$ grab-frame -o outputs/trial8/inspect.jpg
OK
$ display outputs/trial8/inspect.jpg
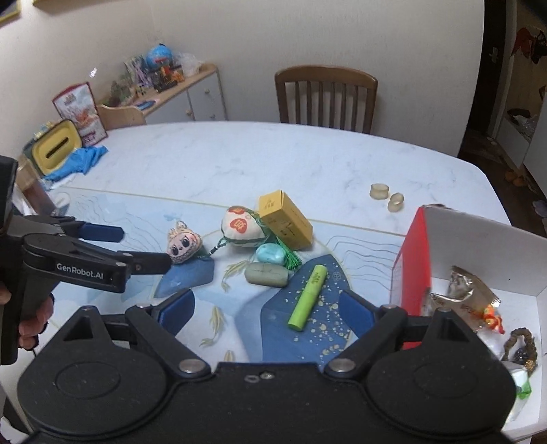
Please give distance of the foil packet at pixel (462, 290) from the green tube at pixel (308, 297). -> 0.182 m
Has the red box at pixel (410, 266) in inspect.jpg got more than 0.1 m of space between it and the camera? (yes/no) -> yes
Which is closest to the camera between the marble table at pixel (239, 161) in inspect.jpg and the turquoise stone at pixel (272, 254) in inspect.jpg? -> the turquoise stone
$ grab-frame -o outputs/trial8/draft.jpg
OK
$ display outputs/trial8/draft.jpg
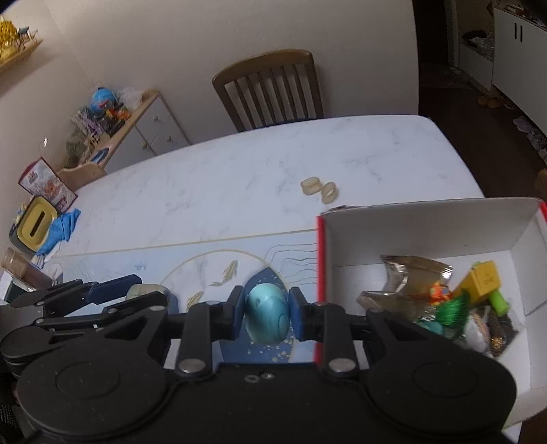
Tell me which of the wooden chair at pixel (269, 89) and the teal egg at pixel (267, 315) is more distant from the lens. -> the wooden chair
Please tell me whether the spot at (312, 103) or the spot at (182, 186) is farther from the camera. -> the spot at (312, 103)
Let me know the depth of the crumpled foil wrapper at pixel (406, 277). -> 0.236 m
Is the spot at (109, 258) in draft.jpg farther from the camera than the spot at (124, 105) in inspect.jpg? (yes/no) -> no
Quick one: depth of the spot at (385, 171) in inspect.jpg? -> 0.431 m
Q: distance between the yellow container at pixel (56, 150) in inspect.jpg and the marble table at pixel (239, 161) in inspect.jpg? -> 0.625 m
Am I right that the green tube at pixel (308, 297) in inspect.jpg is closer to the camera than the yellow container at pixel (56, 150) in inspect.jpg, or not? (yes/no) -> yes
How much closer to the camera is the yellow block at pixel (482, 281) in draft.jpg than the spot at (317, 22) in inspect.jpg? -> 0.630 m
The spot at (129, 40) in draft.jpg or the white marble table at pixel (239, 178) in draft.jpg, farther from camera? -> the spot at (129, 40) in draft.jpg
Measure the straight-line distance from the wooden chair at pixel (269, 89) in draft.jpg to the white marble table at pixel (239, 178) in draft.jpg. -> 0.797 m
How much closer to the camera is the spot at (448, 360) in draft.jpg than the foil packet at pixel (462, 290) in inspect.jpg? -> 0.170 m
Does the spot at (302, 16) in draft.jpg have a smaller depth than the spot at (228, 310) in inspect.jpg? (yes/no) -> no
